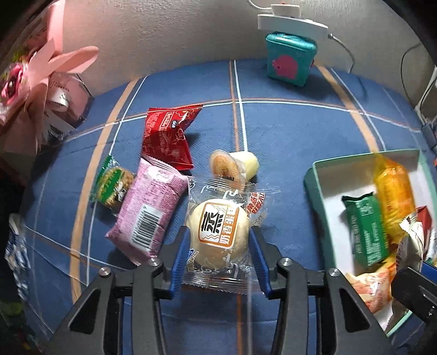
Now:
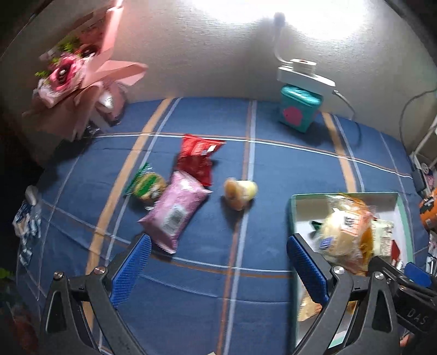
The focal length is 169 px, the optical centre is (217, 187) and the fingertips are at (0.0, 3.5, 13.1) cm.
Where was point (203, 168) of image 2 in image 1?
[178, 146]
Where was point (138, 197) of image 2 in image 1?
[103, 203]
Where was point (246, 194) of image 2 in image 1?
[244, 170]
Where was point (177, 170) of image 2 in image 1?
[142, 157]
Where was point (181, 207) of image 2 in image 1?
[152, 207]
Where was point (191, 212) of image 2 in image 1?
[169, 212]
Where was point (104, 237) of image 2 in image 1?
[80, 260]
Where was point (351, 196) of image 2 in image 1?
[383, 157]
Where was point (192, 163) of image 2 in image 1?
[161, 143]
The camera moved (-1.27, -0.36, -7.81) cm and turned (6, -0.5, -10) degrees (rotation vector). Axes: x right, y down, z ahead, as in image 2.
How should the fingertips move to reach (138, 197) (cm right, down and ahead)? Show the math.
Match in image 1: (103, 203)
Lens distortion: too large to triangulate
Depth by eye ≈ 24.5 cm
Right of the camera ≈ -12.6 cm
Down from the camera ≈ 1.6 cm
Offset = (right, down, depth) - fingertips = (-12.6, 1.6, 24.5) - (0.0, 3.5, 13.1) = (-12.6, -1.9, 11.4) cm
Between the fingers? no
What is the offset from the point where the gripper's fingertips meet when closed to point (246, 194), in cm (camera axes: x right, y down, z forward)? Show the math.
Match in image 1: (244, 170)
Lens distortion: small
Without the rotation = (244, 170) rotated by (-6, 0.5, 10) degrees = (246, 193)
Shift in y = 193 - 194 = -1 px, too small to triangulate
Depth by eye ≈ 22.3 cm
Right of the camera = (x - centre x) × depth / focal length = (246 - 217) × 22.3 / 169 = 3.8 cm
Down from the camera = (y - centre y) × depth / focal length = (194 - 187) × 22.3 / 169 = 0.9 cm
Offset = (right, down, depth) - fingertips = (3.8, 0.9, 22.3) - (0.0, 3.5, 13.1) = (3.8, -2.6, 9.2) cm
Between the fingers? no
